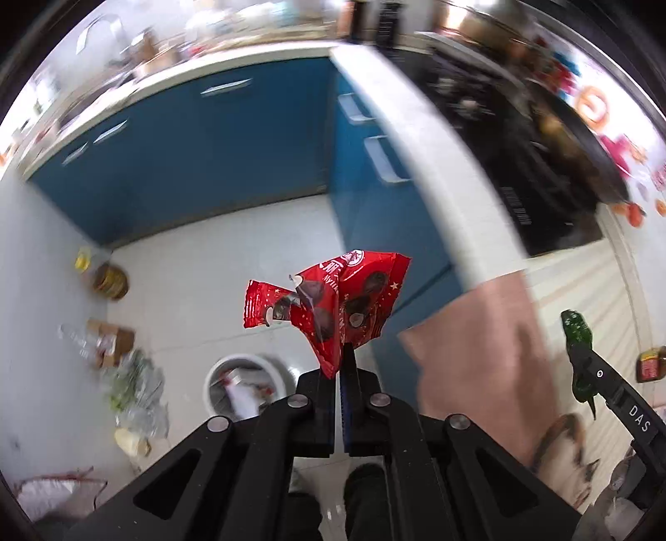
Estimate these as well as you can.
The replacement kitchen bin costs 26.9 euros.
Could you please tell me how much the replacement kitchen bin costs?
The replacement kitchen bin costs 26.9 euros.

Pixel (224,137) is how far from the camera? Use cm.
71

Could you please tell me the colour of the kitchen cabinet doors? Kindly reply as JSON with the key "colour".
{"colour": "blue"}

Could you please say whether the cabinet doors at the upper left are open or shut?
They are shut.

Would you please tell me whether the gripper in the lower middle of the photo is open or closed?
Closed on a wrapper.

